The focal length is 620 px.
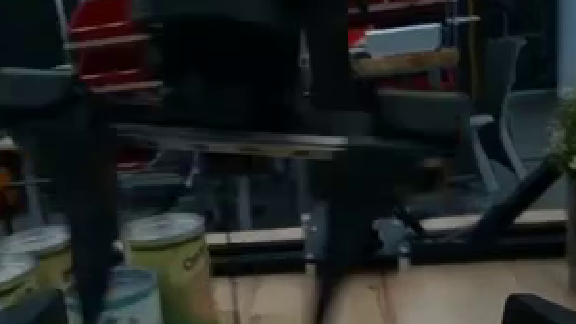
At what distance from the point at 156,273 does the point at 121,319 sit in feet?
0.16

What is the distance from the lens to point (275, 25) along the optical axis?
198 mm

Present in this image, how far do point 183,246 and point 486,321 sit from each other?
0.30m

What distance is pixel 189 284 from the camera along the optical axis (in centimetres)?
45.9

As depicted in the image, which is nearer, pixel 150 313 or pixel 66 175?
pixel 66 175

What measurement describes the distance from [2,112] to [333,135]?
12.4 cm

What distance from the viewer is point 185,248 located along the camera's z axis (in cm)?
45.5

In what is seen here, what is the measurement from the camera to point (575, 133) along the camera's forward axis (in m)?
0.58

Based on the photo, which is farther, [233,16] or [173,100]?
[173,100]

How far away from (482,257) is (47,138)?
0.61m

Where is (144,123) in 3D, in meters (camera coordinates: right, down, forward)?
(-0.056, -0.015, 0.241)

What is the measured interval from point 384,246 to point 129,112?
560 millimetres

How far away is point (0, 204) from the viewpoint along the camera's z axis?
424.4 centimetres

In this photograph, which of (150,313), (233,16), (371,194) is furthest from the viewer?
(150,313)

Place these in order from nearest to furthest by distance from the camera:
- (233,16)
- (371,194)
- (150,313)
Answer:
(233,16), (371,194), (150,313)

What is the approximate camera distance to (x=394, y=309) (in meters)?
0.63

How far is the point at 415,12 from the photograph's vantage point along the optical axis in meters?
3.80

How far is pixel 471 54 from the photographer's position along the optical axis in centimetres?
376.4

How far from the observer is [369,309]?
0.63 metres

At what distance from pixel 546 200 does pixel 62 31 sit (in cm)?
439.0

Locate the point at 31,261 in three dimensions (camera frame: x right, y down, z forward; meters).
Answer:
(-0.185, 0.072, 0.431)

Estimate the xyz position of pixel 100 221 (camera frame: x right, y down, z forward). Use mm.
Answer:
(-70, 22, 228)

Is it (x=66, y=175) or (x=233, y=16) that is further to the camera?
(x=66, y=175)
